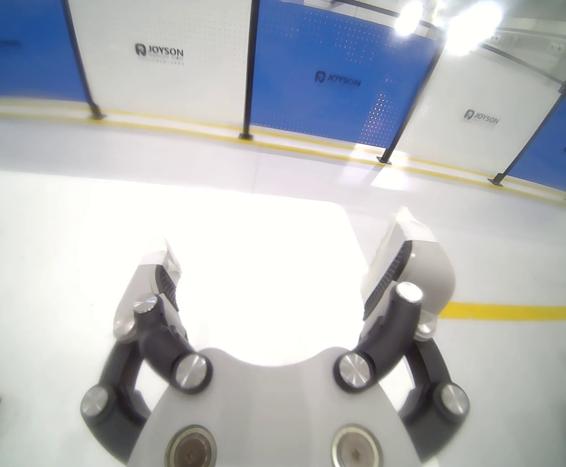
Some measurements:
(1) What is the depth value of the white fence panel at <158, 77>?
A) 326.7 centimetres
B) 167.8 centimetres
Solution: B) 167.8 centimetres
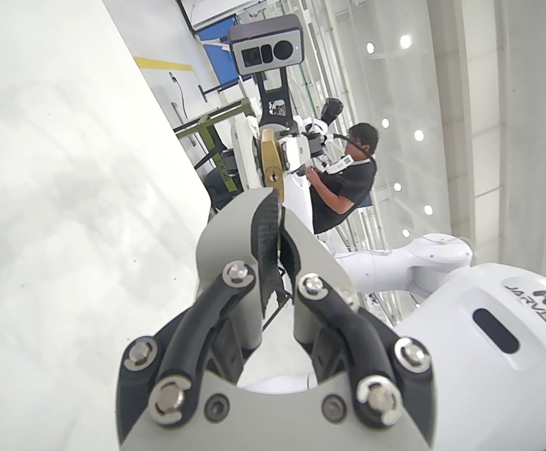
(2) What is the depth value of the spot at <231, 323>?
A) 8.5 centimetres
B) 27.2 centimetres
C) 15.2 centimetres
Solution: A) 8.5 centimetres
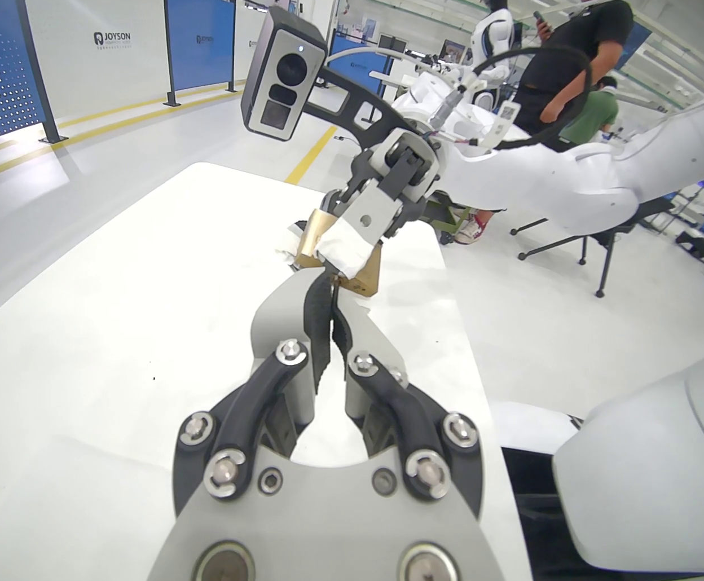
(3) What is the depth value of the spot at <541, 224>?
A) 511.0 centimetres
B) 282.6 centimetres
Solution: B) 282.6 centimetres
